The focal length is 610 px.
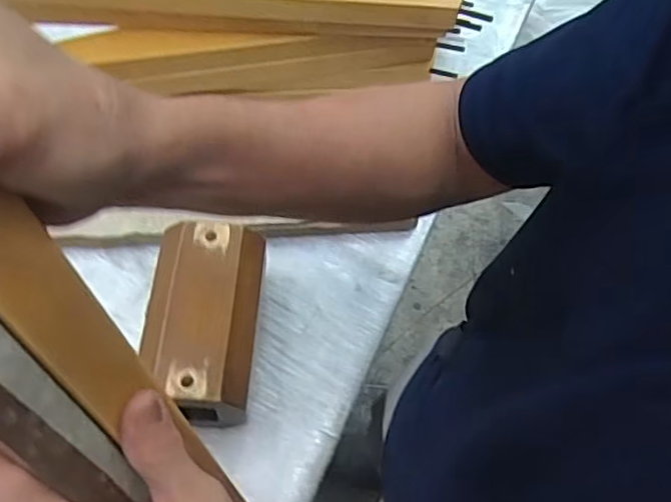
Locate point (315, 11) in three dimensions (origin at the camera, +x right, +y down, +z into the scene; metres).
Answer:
(-0.020, -0.250, 0.640)

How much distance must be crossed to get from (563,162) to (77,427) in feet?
0.80

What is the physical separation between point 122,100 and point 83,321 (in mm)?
81

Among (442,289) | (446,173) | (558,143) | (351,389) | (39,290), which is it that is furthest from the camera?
(442,289)

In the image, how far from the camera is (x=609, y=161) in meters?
0.28

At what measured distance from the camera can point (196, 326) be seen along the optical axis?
1.769ft

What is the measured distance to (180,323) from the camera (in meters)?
0.54

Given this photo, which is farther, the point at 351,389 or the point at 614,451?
the point at 351,389

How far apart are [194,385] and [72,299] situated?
0.31 m

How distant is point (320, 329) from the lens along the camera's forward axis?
651 millimetres

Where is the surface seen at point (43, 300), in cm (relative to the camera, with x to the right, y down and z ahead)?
(-9.7, 1.6, 20.3)

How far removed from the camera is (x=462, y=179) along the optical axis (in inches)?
13.85

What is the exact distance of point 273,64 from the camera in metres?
0.71

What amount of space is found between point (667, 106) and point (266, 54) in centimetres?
51.8

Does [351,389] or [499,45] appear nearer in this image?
[351,389]

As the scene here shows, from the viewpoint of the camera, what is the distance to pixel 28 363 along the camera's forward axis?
204 mm

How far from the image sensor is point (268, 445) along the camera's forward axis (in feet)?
1.93

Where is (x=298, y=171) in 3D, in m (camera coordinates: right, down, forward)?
(-0.016, -0.035, 0.272)

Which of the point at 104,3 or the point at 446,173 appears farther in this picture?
the point at 104,3

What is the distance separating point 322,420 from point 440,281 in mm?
982

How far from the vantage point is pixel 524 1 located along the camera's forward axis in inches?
37.84

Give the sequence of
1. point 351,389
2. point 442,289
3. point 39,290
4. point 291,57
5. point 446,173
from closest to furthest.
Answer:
point 39,290 < point 446,173 < point 351,389 < point 291,57 < point 442,289

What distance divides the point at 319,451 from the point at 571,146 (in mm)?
407
